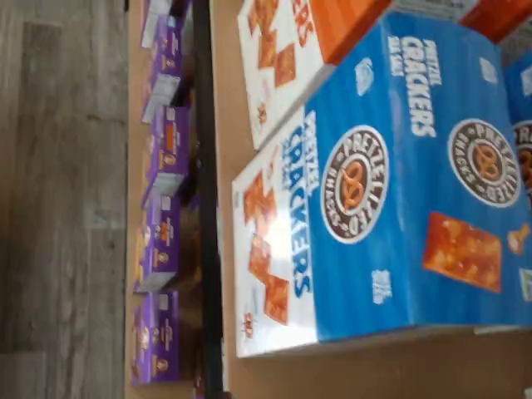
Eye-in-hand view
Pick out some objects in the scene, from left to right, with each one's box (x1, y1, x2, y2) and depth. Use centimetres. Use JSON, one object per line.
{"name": "purple snack box", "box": [131, 290, 180, 385], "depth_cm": 77.3}
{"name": "purple snack box", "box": [134, 195, 180, 293], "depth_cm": 82.4}
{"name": "purple snack box", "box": [141, 106, 189, 208], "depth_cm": 88.7}
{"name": "purple snack box", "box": [142, 16, 181, 123], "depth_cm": 95.4}
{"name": "blue pretzel cracker box", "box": [233, 12, 532, 357], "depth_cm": 20.8}
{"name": "orange and white cracker box", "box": [238, 0, 478, 150], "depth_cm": 36.5}

